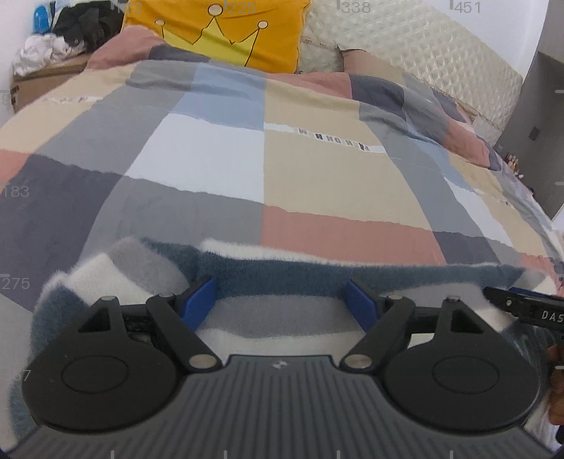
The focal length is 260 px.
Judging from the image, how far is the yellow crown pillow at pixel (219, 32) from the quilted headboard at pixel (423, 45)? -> 81.0 centimetres
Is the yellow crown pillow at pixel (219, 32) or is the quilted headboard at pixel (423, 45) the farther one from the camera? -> the quilted headboard
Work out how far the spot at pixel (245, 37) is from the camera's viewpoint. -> 67.7 centimetres
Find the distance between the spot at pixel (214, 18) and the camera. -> 64.4 centimetres
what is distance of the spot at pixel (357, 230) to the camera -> 29.9 centimetres
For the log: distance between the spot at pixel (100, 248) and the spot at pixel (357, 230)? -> 26.8 centimetres
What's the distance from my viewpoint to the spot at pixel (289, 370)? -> 5.8 centimetres
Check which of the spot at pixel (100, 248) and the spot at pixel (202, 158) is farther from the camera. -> the spot at pixel (202, 158)
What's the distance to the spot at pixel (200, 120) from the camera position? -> 40.2 centimetres
